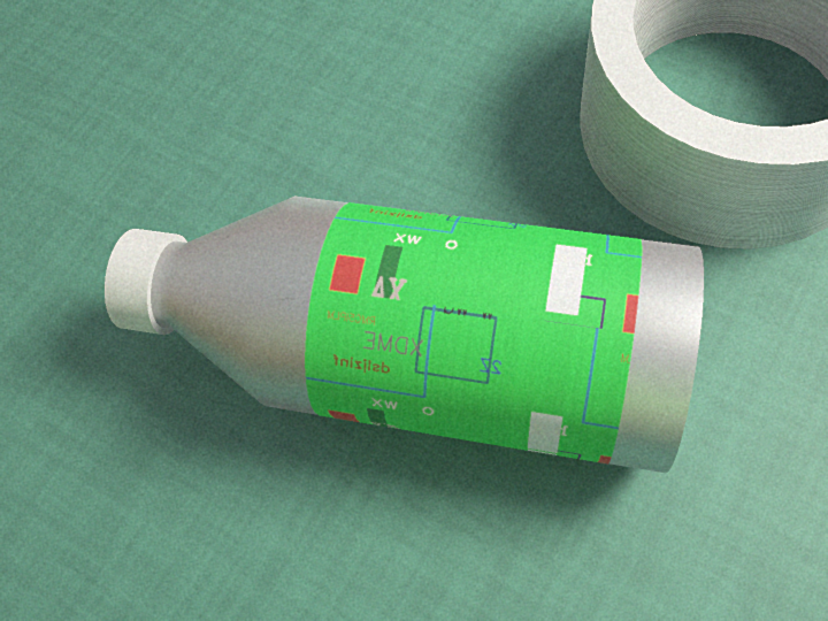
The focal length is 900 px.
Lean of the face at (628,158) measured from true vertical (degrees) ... 0 degrees
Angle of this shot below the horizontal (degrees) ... 65 degrees
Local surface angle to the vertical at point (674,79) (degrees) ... 90 degrees
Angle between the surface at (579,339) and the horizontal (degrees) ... 19 degrees
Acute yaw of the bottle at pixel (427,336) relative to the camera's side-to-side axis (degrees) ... 11 degrees
